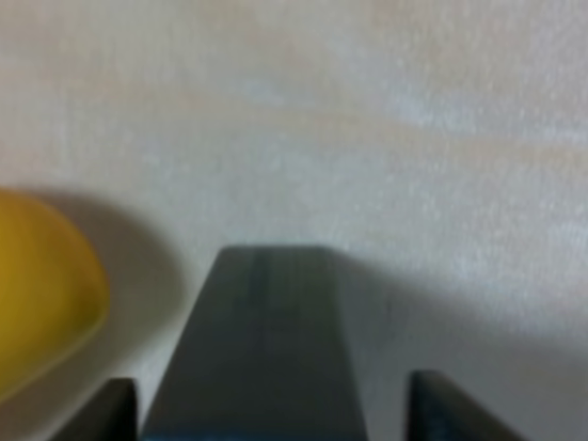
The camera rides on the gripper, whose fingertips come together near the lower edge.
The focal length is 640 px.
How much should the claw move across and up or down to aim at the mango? left 60 mm and up 10 mm
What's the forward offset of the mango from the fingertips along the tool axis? 40 mm
